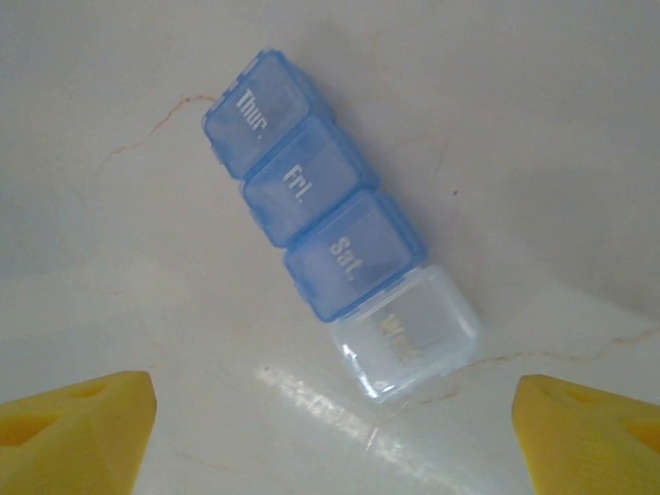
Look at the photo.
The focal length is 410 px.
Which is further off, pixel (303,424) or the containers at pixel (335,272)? pixel (303,424)
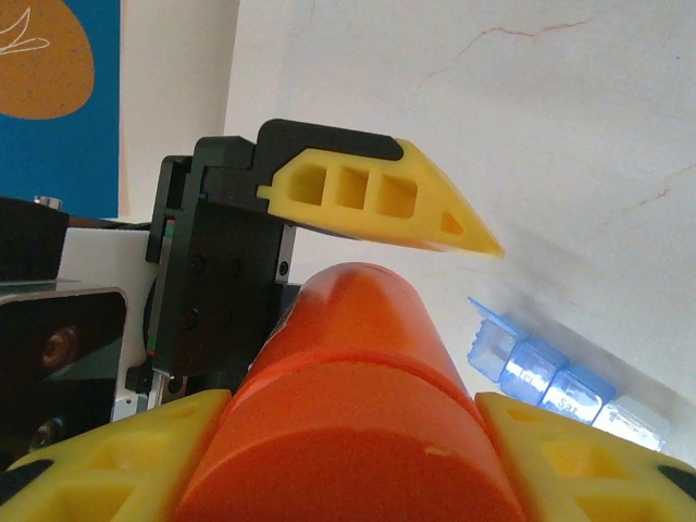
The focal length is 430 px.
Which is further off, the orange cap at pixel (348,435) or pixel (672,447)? pixel (672,447)
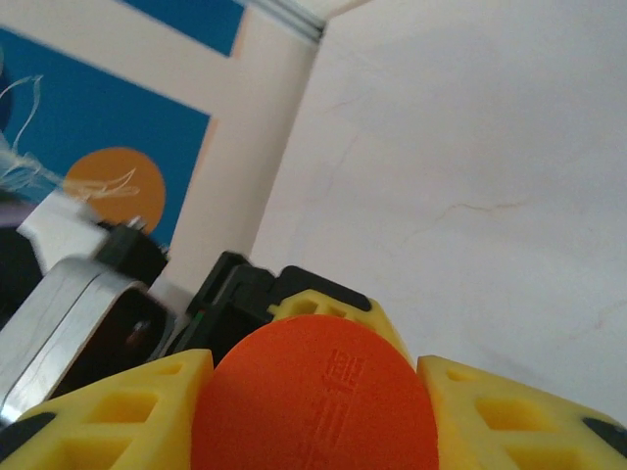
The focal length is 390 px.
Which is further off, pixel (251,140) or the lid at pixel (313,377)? pixel (251,140)
